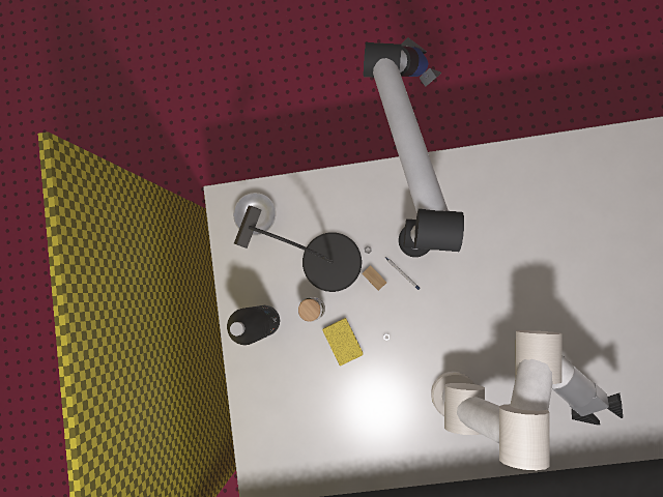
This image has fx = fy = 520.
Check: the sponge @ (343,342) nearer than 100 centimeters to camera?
No.
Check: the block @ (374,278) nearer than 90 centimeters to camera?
No.
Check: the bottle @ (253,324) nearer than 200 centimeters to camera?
Yes.
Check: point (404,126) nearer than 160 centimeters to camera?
Yes.
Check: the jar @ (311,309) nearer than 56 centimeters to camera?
No.
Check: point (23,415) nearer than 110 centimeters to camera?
No.
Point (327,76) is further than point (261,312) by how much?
Around 85 centimeters.
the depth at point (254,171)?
Around 213 centimeters.
